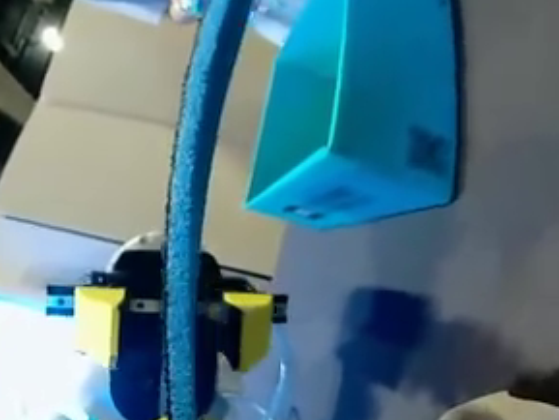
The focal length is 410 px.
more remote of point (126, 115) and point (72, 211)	point (126, 115)
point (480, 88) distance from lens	36.7 centimetres
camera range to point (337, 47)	65.7 centimetres
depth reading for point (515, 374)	24.4 centimetres
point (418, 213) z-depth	43.9 centimetres
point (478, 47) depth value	37.7 centimetres
